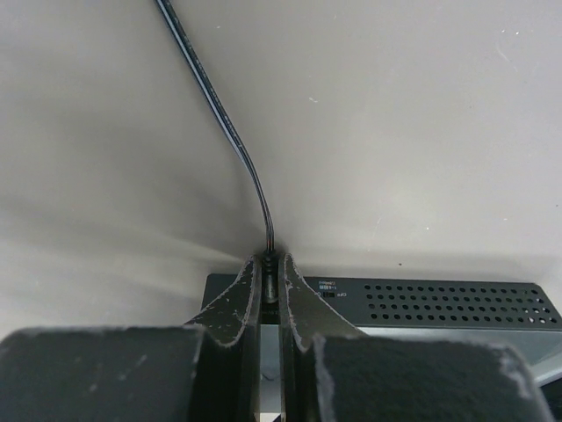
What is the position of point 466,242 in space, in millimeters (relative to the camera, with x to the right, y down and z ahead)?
(78, 12, 144)

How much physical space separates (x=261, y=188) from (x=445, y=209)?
0.071 m

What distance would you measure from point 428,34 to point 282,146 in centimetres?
5.1

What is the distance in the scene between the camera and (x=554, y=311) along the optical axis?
0.504 ft

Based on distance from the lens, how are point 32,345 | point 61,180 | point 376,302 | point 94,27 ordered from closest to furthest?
point 32,345 → point 94,27 → point 61,180 → point 376,302

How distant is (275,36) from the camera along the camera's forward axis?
91mm

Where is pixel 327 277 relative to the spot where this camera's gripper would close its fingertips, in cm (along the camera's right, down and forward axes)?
(2.5, 0.9, 0.8)

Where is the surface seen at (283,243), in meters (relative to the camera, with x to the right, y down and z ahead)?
(0.001, 0.012, 0.142)

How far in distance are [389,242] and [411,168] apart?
3.6 cm

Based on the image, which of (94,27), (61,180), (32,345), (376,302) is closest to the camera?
(32,345)

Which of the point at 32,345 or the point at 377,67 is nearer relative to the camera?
the point at 32,345

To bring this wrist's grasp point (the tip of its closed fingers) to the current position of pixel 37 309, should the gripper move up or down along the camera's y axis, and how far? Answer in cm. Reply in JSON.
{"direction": "down", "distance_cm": 2.8}

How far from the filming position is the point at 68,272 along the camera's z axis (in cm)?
15.3

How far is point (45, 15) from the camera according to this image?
0.087 meters

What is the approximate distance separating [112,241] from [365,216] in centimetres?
10.3

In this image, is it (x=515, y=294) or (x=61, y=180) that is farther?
(x=515, y=294)

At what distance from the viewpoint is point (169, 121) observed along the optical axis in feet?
0.349

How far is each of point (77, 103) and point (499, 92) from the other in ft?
0.414

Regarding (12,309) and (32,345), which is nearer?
(32,345)

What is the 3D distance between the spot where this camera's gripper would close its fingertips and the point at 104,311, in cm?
9.4

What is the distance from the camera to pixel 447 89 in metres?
0.101

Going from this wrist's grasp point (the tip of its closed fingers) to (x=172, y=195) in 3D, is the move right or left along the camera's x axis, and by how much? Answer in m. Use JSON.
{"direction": "left", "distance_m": 0.036}

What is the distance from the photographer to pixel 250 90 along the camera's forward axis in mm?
100

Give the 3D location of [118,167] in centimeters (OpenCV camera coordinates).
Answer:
(-5.5, -1.6, 11.7)

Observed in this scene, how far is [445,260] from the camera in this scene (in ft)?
0.497

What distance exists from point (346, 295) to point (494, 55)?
103 millimetres

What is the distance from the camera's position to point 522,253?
0.149 metres
